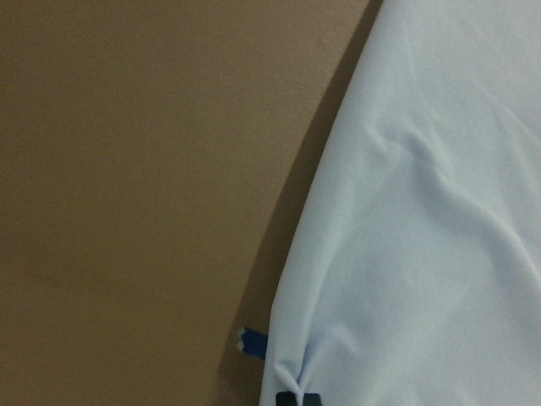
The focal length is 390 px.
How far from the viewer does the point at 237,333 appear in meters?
0.168

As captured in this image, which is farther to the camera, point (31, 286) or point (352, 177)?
point (352, 177)

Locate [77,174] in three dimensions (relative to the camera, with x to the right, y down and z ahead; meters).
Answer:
(-0.071, -0.011, 0.144)

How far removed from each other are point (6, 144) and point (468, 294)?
0.224 m

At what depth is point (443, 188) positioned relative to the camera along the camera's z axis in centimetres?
20.3

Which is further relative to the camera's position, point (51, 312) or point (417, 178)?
point (417, 178)

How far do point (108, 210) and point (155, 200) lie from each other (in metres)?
0.017

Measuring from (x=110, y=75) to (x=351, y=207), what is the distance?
115mm

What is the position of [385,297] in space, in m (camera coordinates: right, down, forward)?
(0.055, 0.045, 0.191)

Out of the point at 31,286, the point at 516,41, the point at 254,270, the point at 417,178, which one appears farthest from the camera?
the point at 516,41

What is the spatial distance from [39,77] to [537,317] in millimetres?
283

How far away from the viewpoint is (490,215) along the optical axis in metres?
0.216

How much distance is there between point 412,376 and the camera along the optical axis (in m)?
0.201

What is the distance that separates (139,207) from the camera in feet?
0.498

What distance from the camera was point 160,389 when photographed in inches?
6.18

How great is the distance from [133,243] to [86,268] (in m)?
0.019

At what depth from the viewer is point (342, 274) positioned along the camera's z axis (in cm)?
18.0

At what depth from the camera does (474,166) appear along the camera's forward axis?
0.692ft

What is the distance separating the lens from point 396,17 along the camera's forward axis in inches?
7.46

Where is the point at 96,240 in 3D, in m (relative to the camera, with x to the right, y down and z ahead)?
(-0.065, 0.013, 0.147)

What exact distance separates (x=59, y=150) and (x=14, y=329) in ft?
0.214

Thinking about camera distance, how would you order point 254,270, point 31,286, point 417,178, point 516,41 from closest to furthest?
point 31,286 < point 254,270 < point 417,178 < point 516,41
